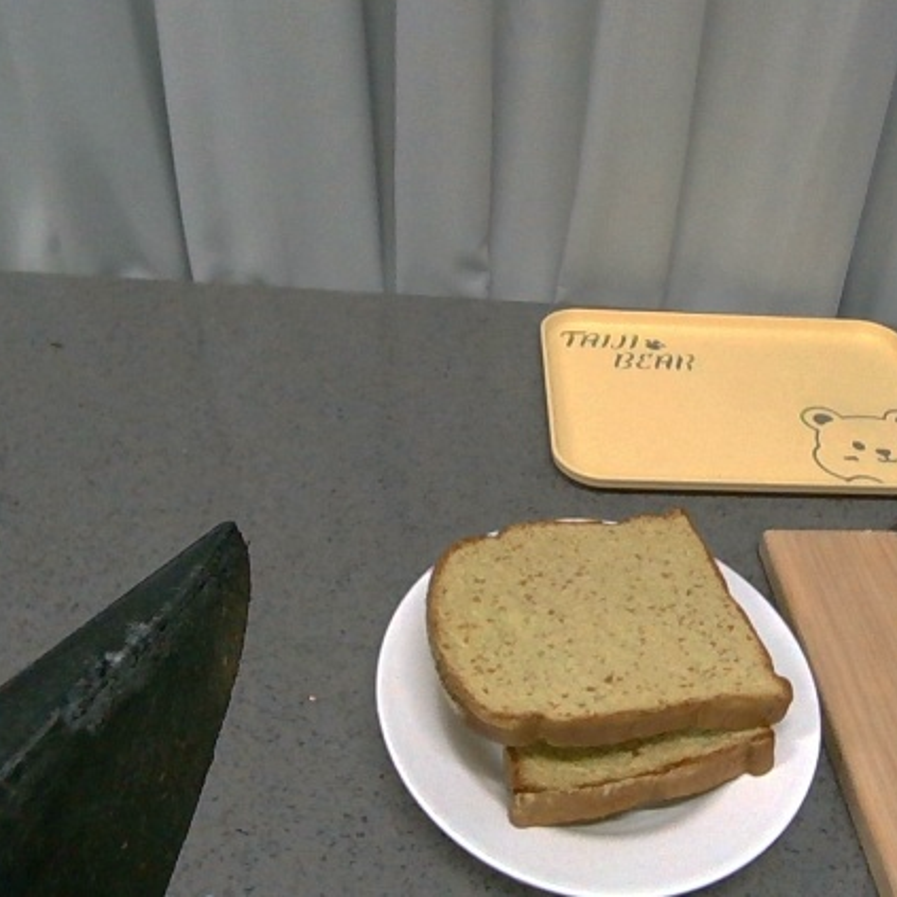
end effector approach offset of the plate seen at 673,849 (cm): 11.5
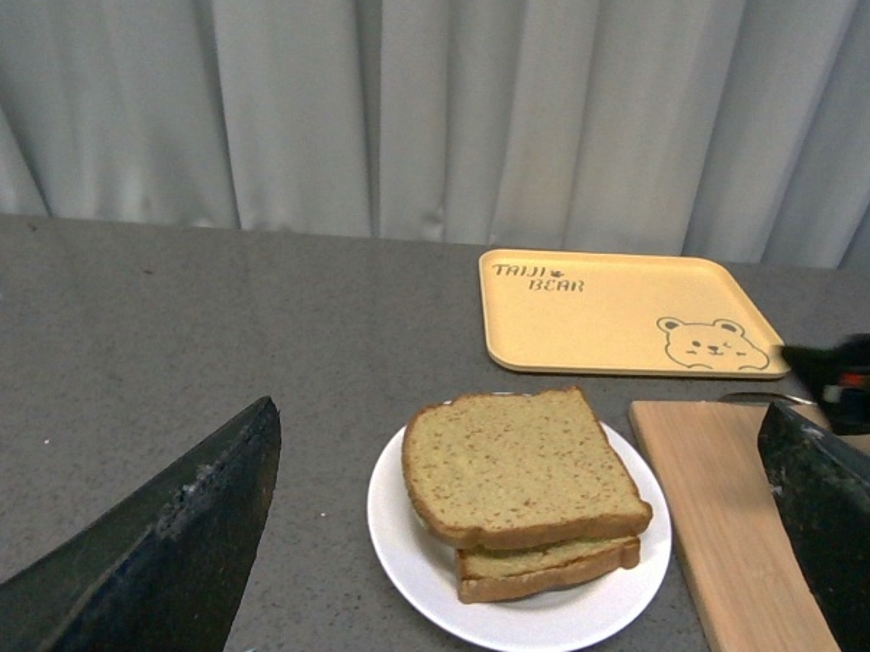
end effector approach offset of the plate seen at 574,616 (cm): 11.6
